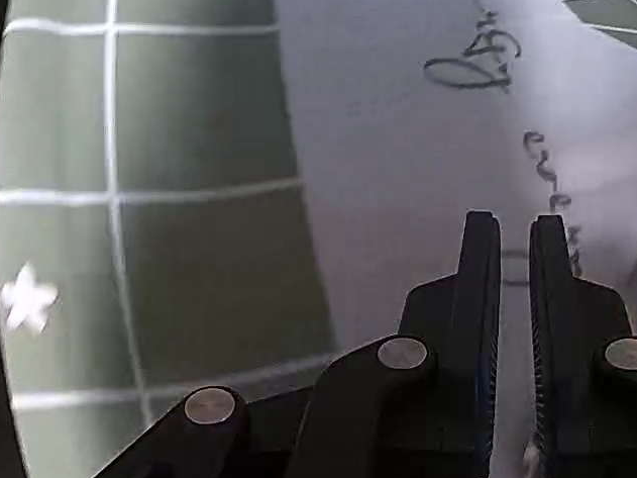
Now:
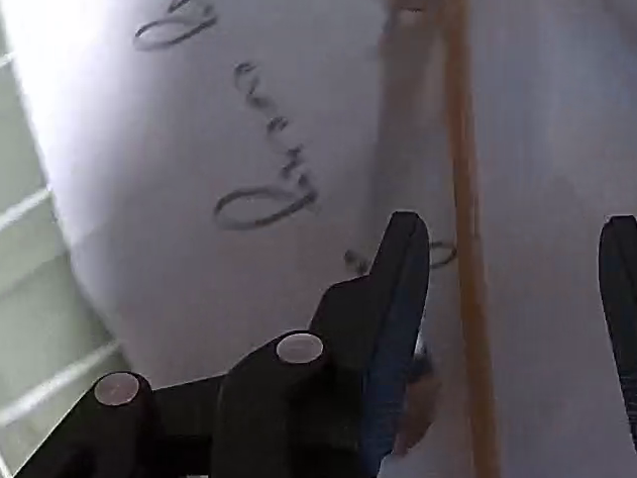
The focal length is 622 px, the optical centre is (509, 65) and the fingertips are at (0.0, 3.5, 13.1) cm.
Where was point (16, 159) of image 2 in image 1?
[264, 136]
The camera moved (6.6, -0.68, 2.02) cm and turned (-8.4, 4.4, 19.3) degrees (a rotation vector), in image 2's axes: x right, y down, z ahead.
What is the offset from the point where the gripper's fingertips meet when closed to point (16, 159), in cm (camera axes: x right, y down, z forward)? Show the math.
Match in image 1: (264, 136)
Lens distortion: too large to triangulate
Depth ≈ 12.9 cm
Right of the camera ≈ -13.5 cm
Down from the camera ≈ 2.5 cm
Offset = (right, down, depth) - fingertips = (-13.5, 2.5, 12.9) - (0.0, 3.5, 13.1) = (-13.5, -1.0, -0.2) cm
Would closing now pinch that exact spot? no
